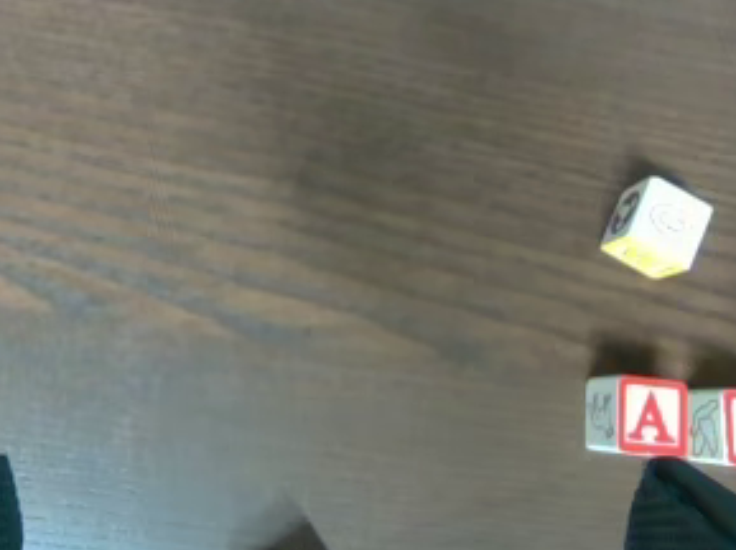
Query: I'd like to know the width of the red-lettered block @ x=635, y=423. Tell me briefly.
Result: I'd say 3.9 centimeters.
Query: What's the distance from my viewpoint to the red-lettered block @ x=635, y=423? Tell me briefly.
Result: I'd say 32.5 centimeters.
